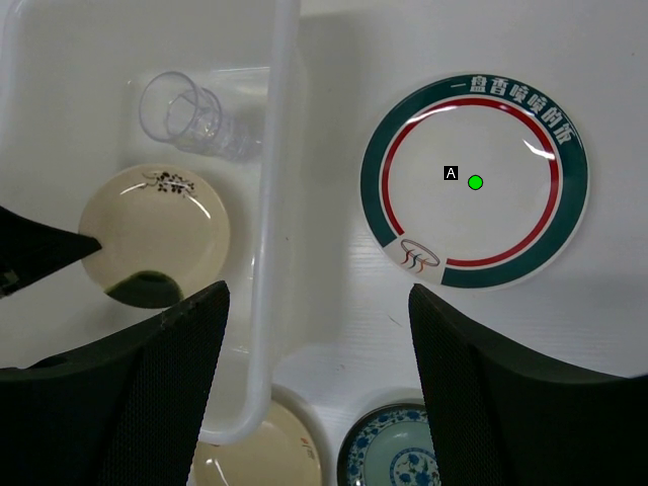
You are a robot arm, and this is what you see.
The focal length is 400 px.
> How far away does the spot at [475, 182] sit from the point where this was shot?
About 0.372 meters.
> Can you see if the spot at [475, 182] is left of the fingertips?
No.
